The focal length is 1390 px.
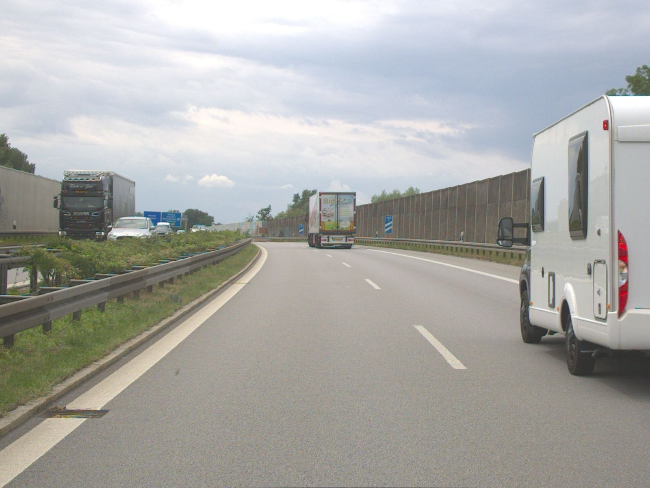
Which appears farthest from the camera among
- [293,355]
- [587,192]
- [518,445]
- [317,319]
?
[317,319]

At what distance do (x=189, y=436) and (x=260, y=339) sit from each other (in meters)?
8.08

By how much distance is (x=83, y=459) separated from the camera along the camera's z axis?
895cm

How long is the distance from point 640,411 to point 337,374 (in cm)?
356

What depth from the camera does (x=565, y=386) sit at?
42.6 feet

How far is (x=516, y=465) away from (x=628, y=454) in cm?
91

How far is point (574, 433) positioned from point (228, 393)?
11.3 ft

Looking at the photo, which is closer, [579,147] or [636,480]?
[636,480]

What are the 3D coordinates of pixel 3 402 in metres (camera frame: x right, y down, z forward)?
(-2.42, 1.18, 10.52)

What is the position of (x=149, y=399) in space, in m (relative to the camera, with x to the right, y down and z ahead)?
(-1.50, 1.31, 11.89)

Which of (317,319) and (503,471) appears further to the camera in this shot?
(317,319)

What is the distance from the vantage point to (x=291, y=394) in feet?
40.4

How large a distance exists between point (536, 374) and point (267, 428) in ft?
14.5

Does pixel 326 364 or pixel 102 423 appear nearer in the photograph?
pixel 102 423

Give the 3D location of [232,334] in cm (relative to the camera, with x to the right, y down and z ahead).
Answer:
(-125, 120, 1877)

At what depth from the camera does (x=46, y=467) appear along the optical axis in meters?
8.59

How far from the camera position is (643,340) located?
36.2 ft

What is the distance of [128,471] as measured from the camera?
858 centimetres

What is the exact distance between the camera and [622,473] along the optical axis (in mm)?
8470

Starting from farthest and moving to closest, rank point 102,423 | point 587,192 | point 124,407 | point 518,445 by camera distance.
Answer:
point 587,192, point 124,407, point 102,423, point 518,445

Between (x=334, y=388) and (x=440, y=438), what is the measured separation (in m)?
2.95

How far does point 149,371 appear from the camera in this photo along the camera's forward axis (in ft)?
46.1

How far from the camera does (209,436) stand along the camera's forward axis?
9829mm
